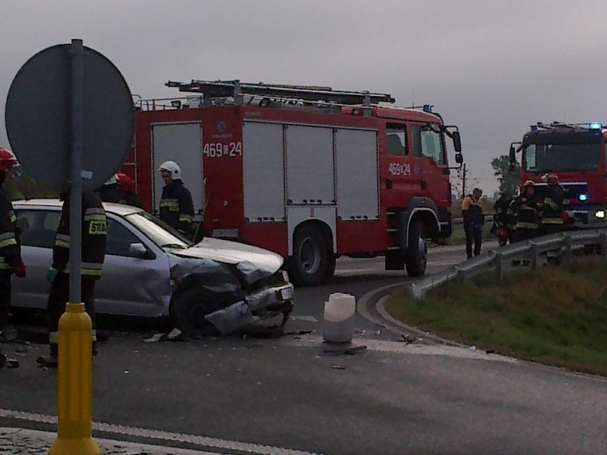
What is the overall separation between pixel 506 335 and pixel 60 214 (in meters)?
5.17

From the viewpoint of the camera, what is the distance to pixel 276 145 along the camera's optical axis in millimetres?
16656

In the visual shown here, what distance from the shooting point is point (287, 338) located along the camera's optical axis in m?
11.1

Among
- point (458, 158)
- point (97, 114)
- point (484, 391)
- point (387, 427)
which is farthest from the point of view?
point (458, 158)

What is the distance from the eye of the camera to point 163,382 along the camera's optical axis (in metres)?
8.62

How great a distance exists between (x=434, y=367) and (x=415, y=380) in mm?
715

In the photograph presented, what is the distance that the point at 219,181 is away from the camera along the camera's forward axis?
1620 cm

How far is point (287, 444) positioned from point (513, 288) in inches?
418

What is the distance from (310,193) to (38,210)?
6628 millimetres

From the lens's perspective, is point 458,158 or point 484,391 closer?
point 484,391

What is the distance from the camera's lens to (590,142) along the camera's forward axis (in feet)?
81.9

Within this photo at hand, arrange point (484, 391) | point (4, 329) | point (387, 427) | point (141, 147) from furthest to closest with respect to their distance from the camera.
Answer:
point (141, 147) > point (4, 329) > point (484, 391) > point (387, 427)

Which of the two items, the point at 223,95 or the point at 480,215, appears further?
the point at 480,215

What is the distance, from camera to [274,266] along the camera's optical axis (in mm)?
11305

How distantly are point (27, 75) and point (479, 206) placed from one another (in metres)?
17.9

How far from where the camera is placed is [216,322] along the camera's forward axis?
10.7 meters

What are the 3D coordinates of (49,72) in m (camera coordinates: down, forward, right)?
(-0.83, 5.82, -1.36)

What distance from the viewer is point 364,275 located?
65.6ft

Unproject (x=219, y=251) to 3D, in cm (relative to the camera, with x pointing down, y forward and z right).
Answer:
(25, 1126, -87)

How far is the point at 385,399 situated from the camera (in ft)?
27.0

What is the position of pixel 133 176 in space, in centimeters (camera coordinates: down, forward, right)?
(-80, 1712, -268)

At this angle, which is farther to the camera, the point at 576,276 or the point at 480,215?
the point at 480,215

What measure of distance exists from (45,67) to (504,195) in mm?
18263
